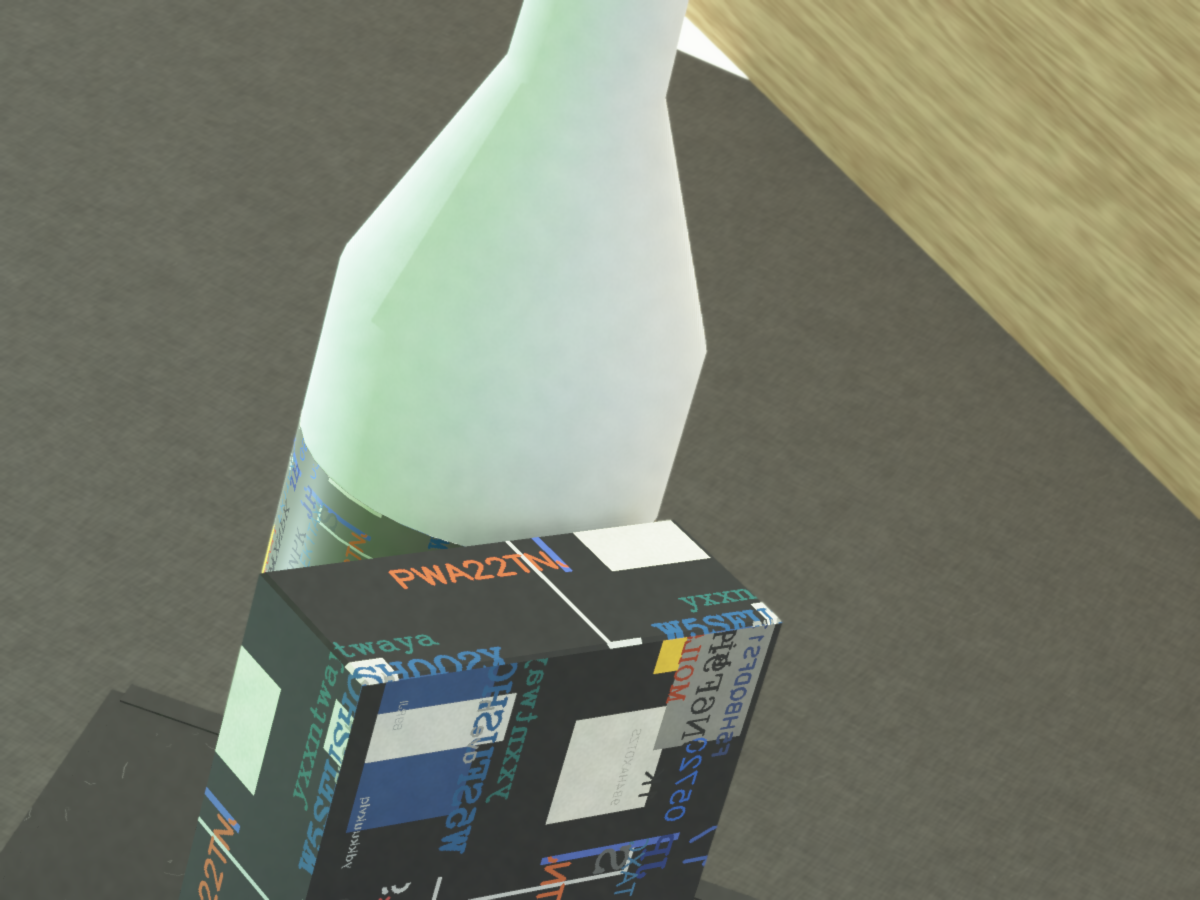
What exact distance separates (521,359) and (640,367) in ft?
0.082

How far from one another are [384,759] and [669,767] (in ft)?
0.235

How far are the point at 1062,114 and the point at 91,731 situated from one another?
13.205ft

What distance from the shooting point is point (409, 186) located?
0.803m

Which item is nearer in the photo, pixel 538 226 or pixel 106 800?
pixel 538 226

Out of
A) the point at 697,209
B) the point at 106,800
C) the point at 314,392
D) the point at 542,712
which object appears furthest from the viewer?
the point at 697,209

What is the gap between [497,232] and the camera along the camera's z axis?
0.785 meters

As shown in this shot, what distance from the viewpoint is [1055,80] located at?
194.26 inches

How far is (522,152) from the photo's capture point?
784 millimetres

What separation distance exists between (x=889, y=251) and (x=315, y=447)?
171.77 inches

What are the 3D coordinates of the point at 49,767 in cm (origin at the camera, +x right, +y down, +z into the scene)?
(-49.9, 28.8, 369.7)

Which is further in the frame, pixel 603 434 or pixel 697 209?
pixel 697 209

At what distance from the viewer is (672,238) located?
0.800 meters

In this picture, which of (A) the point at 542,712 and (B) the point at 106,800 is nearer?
(A) the point at 542,712

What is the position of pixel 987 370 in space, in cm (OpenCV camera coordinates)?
(46.8, -9.6, 492.1)

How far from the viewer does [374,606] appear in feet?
2.472

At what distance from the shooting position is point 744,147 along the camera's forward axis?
17.466 feet

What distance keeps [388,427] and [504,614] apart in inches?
2.17

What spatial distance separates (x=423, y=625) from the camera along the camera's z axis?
0.752 m

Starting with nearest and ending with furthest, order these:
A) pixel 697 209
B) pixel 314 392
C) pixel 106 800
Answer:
pixel 314 392, pixel 106 800, pixel 697 209

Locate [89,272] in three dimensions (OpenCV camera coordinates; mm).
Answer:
(-571, -198, 4556)

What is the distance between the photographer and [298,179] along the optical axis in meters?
4.901

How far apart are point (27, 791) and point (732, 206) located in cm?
175.4
